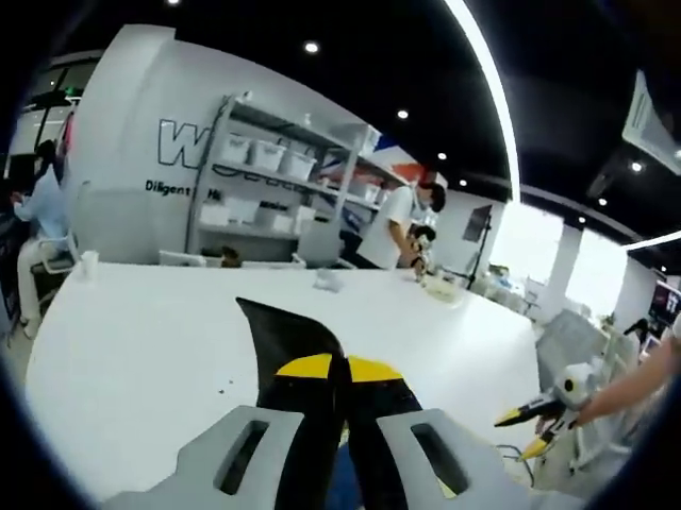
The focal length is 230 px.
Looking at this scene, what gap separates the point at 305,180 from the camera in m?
2.17

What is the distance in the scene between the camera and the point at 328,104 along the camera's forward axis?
2.71 meters

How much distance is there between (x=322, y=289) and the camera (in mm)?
946

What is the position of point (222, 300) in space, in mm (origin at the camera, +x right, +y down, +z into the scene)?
(-371, 139, 607)

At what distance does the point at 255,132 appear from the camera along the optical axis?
2.11 metres

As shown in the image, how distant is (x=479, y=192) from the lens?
16.115 ft

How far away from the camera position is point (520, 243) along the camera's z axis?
419.6 centimetres

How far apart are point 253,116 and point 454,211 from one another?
198.52 inches

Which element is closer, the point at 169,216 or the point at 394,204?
the point at 394,204

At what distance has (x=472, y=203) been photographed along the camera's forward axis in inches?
196.61

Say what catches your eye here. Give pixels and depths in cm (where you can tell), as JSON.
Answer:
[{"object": "round white table", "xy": [138, 351]}, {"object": "standing person", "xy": [399, 223], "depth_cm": 151.3}]

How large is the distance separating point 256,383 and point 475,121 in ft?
12.66

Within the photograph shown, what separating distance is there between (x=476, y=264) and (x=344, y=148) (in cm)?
189.1

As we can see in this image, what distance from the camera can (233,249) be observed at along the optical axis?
234.8 cm

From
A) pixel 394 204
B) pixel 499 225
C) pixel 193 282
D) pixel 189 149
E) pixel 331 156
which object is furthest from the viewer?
pixel 499 225

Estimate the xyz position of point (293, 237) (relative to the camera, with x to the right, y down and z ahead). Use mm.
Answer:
(-516, -171, 2210)

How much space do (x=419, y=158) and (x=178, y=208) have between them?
15.038ft

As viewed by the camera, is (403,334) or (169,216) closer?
(403,334)
